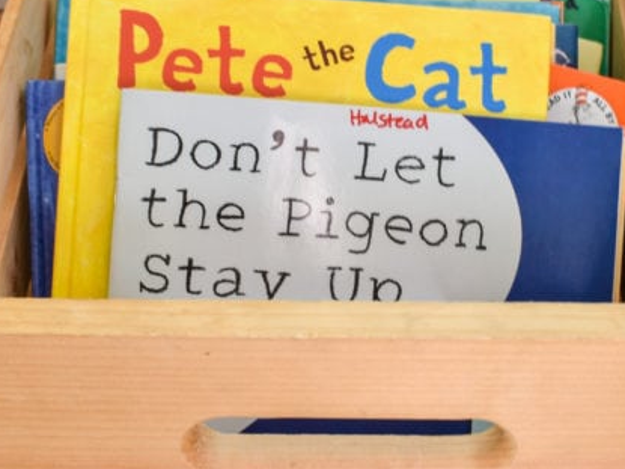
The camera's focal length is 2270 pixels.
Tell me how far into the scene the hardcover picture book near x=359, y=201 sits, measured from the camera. 93.6 centimeters
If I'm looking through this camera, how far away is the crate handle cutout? 89.8 centimeters
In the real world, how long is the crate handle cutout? 13.0 centimeters
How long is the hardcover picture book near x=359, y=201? 20.7 centimeters
